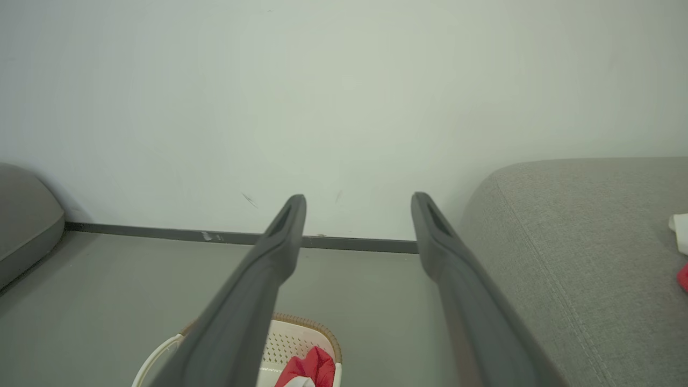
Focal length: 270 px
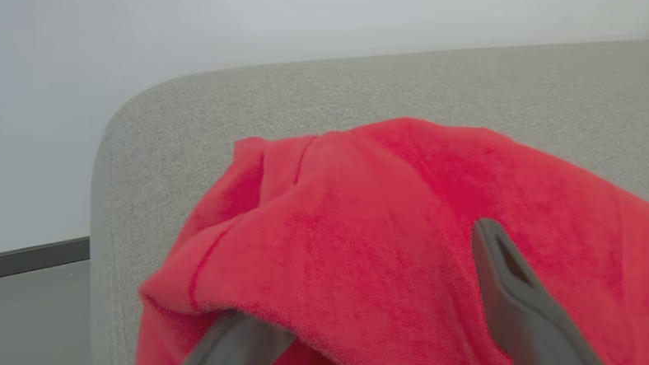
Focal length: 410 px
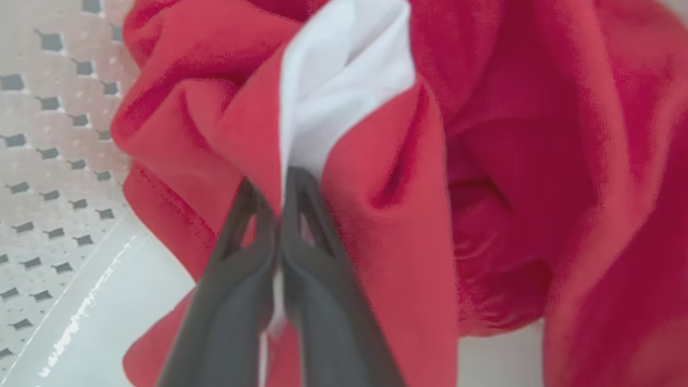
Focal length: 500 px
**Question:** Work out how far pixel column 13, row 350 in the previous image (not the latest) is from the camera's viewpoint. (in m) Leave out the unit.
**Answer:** 0.523

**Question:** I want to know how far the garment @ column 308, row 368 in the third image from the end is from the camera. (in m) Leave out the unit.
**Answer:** 0.434

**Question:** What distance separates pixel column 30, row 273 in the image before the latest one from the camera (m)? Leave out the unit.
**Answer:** 0.601

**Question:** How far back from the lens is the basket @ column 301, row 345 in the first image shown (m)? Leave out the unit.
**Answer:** 0.472

